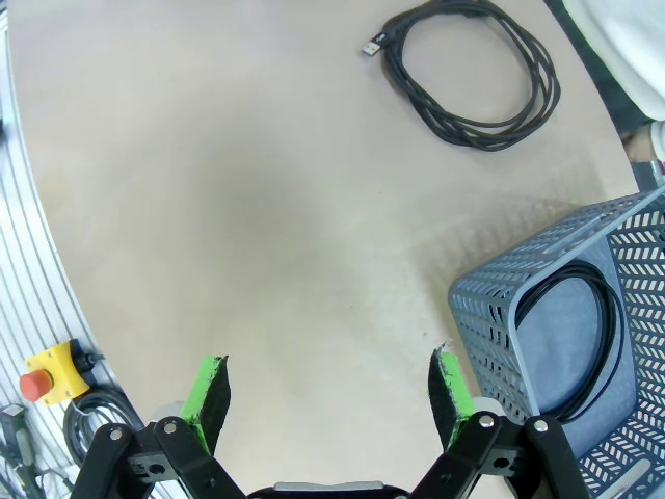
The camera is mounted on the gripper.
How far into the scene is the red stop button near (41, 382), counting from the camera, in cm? 35.6
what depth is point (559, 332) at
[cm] 33.0
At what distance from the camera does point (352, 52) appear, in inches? 12.2
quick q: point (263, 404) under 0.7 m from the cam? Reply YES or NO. YES.
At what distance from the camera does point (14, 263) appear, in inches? 16.7
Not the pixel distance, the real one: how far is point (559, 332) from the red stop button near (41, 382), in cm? 60.6
